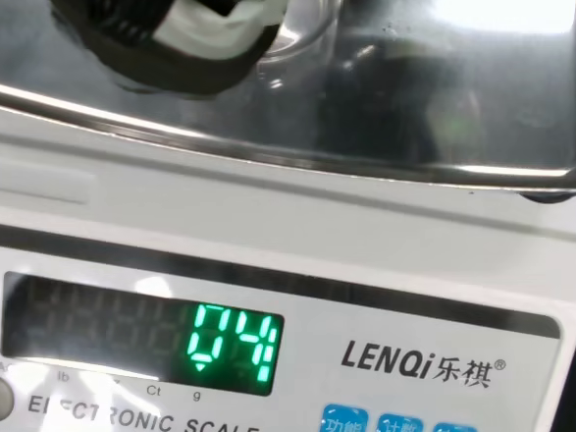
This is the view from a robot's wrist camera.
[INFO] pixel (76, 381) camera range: 17.8 centimetres
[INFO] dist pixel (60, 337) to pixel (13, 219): 3.6 centimetres
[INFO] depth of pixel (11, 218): 17.0 centimetres
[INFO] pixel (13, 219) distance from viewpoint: 17.0 centimetres
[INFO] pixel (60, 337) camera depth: 17.6 centimetres
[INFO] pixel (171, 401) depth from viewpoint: 17.9 centimetres
